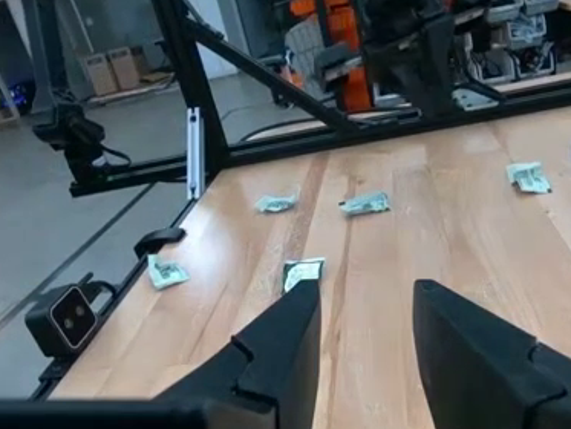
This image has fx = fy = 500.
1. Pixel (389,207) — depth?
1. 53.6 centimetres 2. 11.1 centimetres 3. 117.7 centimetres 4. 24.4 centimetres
1.
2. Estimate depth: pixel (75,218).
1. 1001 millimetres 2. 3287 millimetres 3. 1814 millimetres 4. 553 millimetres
2.
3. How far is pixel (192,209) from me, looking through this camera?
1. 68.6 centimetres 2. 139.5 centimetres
1.
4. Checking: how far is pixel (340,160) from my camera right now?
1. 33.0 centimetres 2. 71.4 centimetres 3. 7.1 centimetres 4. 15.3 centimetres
2.
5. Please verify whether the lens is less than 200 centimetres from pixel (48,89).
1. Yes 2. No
1.
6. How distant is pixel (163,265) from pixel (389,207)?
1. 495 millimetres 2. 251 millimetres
2.
